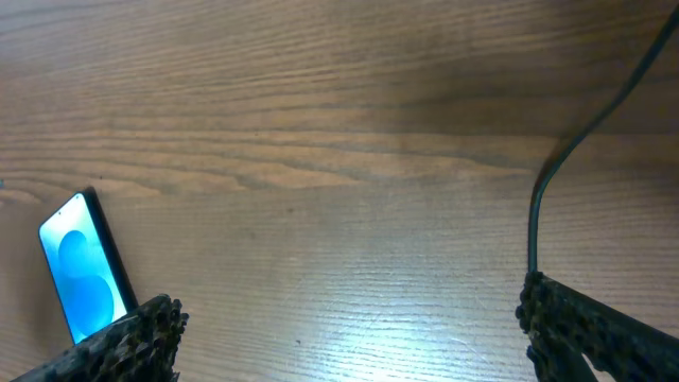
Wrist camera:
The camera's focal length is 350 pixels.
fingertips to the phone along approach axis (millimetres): 168
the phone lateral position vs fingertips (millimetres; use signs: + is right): -219
